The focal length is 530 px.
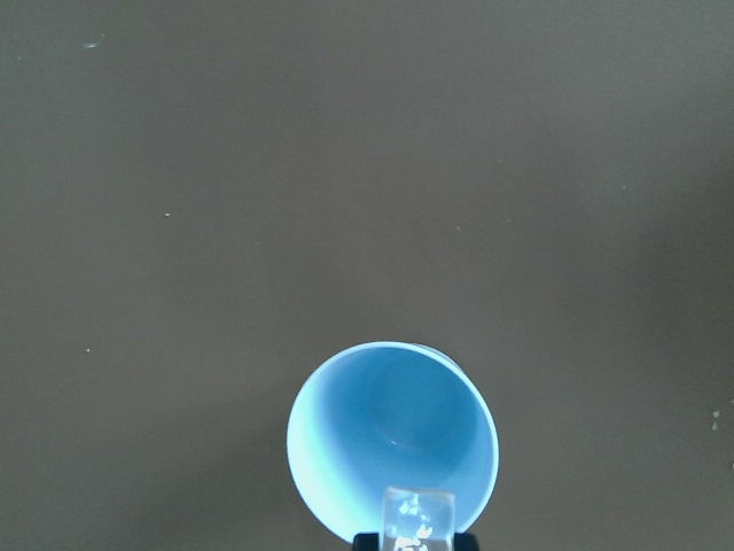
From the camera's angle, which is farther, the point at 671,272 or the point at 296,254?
the point at 296,254

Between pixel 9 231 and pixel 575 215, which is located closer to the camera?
pixel 575 215

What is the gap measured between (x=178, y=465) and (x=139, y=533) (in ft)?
0.155

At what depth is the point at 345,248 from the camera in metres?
0.284

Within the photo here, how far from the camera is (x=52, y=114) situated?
0.324m

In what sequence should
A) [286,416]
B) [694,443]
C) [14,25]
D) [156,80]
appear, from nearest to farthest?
[694,443], [286,416], [156,80], [14,25]

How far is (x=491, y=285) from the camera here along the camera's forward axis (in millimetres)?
268

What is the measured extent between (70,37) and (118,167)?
0.089m

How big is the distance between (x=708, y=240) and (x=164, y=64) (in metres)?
0.304

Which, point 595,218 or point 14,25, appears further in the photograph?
point 14,25

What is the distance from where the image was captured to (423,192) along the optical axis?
0.276 metres

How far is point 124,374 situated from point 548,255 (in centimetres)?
24.6

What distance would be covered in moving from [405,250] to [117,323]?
0.574ft

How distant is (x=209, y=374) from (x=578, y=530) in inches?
8.14

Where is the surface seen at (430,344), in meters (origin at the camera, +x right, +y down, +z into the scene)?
(0.032, 0.037, 0.273)

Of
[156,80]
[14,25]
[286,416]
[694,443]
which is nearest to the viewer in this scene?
[694,443]

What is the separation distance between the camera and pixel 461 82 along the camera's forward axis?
273 millimetres

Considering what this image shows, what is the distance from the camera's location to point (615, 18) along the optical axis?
25.8 centimetres

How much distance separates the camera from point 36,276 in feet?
1.062

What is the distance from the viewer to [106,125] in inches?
12.46

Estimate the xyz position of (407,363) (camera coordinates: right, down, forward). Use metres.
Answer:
(0.020, 0.046, 0.270)

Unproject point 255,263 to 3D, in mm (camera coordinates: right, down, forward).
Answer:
(-63, -6, 294)

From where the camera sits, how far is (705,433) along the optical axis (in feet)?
0.805
